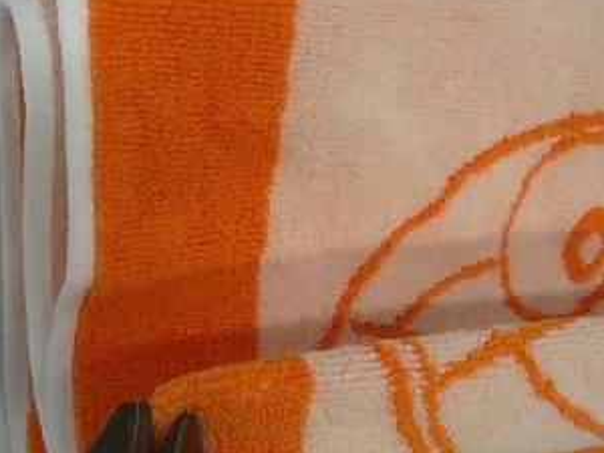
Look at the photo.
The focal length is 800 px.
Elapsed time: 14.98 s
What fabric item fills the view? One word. Towel
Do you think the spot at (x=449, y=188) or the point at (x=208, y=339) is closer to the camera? The point at (x=208, y=339)
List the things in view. orange and white patterned towel, dark gripper tip
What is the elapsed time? The elapsed time is 14.98 s.
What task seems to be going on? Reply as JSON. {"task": "handling or folding a towel"}
